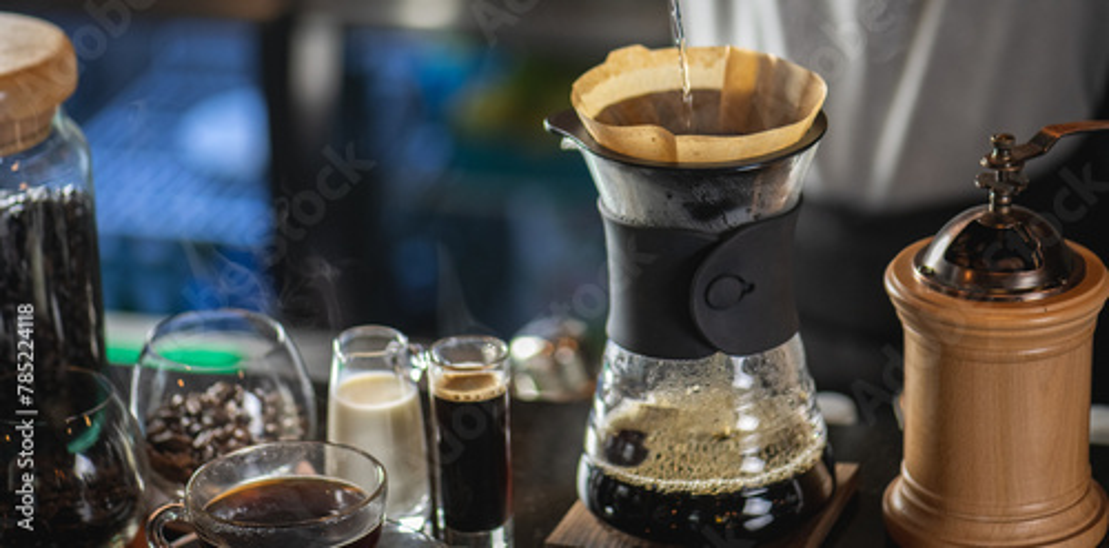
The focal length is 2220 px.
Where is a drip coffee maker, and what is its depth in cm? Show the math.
Position in the image: (701, 307)
Endpoints: (693, 49), (710, 542)
Apparent span = √((710 - 693)² + (542 - 49)²) = 493 px
Physical span ≈ 22.1 cm
Distance = focal length × physical span / apparent span = 2220 × 22.1 / 493 = 99.5 cm
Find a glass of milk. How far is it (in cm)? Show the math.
Position in the image: (382, 413)
Endpoints: (355, 327), (418, 526)
Apparent span = √((418 - 355)² + (526 - 327)²) = 209 px
Physical span ≈ 9.9 cm
Distance = focal length × physical span / apparent span = 2220 × 9.9 / 209 = 105.2 cm
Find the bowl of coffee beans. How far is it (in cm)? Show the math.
Position in the image: (216, 391)
Endpoints: (140, 427), (298, 353)
Apparent span = √((298 - 140)² + (427 - 353)²) = 174 px
Physical span ≈ 8.4 cm
Distance = focal length × physical span / apparent span = 2220 × 8.4 / 174 = 107.2 cm
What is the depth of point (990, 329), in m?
0.939
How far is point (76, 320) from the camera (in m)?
1.089
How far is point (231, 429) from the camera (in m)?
1.067
